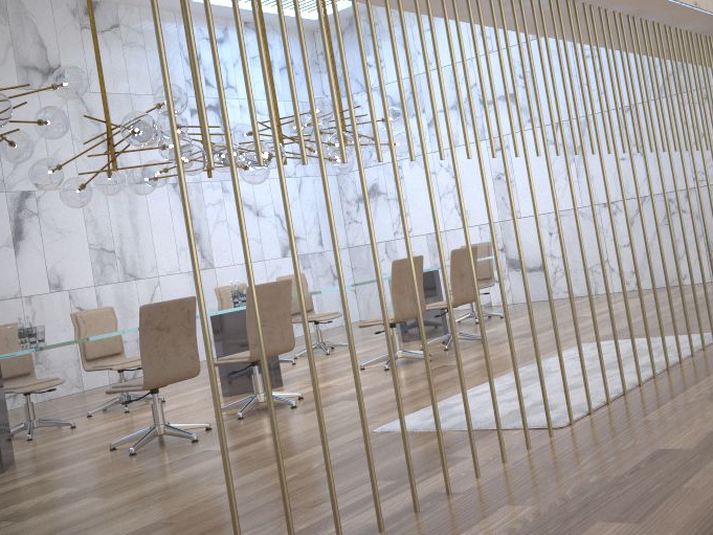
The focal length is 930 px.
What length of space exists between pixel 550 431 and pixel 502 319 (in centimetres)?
690

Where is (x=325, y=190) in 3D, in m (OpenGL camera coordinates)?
(-0.12, 0.31, -3.68)

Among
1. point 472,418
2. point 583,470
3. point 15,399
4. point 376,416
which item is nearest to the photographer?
point 583,470

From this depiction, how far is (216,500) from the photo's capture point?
15.5 feet

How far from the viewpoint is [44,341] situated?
7.05 m

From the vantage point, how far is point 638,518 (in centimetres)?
330

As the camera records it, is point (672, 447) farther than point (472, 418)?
No

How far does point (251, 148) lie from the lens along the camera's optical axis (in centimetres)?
898

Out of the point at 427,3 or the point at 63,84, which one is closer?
the point at 427,3

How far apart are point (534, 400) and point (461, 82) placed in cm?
899

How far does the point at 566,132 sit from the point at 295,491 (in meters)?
9.44

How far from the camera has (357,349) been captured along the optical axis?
11.1 metres

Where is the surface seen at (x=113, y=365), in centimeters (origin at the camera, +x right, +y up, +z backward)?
(-227, -92, -890)

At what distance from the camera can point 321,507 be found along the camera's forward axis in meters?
4.24

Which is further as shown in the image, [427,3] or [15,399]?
[15,399]

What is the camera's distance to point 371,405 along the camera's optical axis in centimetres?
679

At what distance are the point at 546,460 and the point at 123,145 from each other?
30.8 feet

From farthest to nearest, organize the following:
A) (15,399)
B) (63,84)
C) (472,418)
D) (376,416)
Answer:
(15,399) > (63,84) > (376,416) > (472,418)

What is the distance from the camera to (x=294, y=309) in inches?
449

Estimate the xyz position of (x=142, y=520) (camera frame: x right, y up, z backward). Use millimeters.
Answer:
(-1018, -1209, -4579)

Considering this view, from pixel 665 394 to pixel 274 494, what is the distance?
2.34 meters

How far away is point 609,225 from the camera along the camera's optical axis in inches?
500

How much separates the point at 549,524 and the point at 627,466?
74 cm
